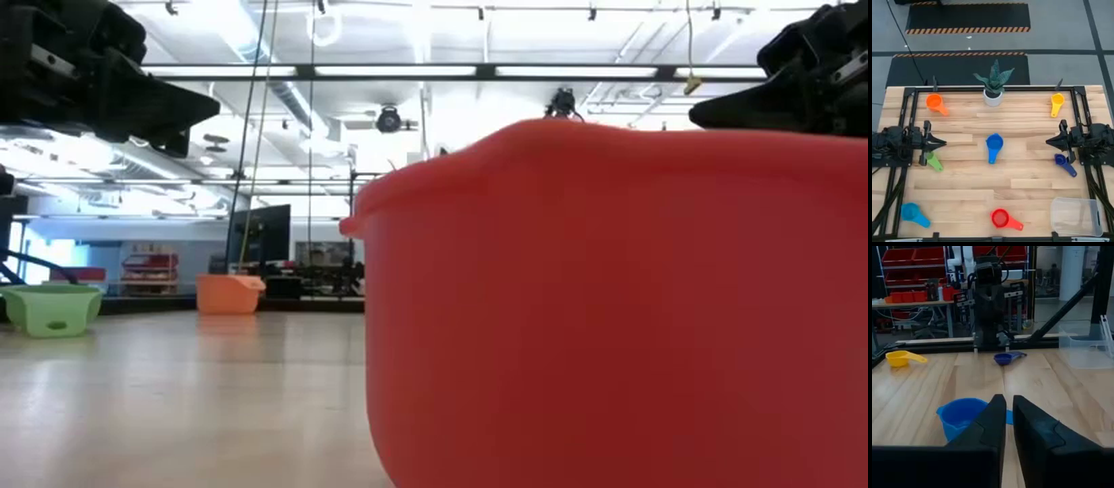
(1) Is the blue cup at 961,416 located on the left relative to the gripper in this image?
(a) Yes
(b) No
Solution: (a) Yes
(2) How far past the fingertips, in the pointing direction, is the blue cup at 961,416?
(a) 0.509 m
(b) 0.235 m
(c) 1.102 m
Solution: (b) 0.235 m
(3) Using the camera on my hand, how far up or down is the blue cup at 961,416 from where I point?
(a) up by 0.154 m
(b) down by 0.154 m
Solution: (b) down by 0.154 m
